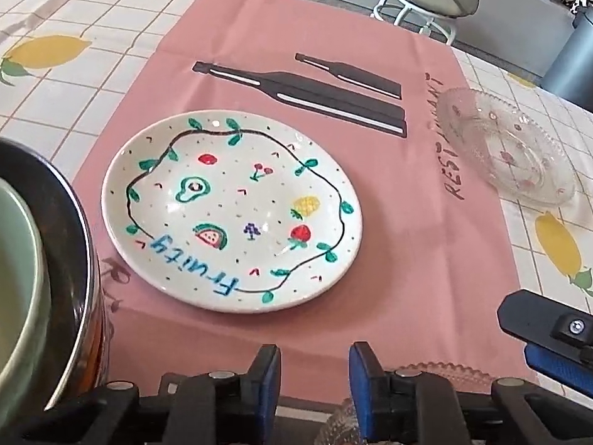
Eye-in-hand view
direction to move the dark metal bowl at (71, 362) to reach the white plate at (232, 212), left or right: right
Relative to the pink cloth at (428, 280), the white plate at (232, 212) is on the left in the image.
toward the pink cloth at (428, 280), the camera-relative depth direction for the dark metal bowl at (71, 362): farther
